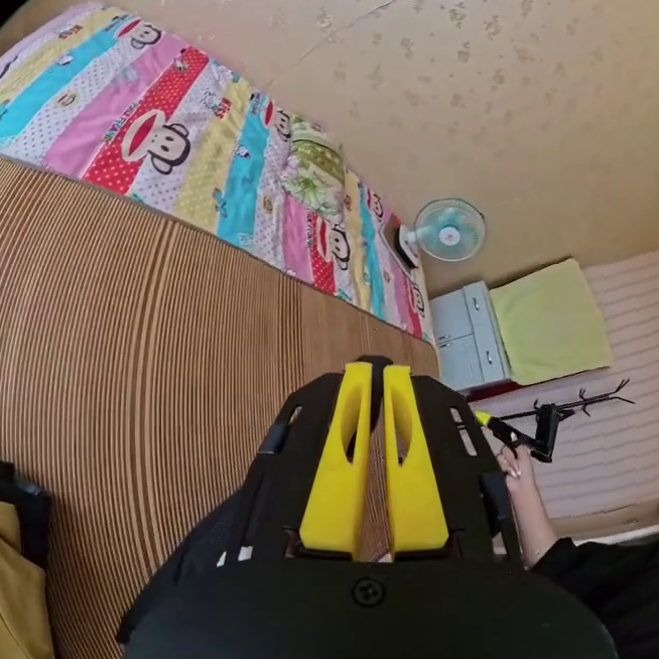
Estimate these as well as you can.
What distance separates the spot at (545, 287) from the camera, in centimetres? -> 195.1
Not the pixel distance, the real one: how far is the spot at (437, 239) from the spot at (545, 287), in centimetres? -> 139.7
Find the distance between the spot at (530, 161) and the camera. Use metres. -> 1.141
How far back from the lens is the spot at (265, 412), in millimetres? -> 575
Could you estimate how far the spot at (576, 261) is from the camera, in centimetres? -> 192.4
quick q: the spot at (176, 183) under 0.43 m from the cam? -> no
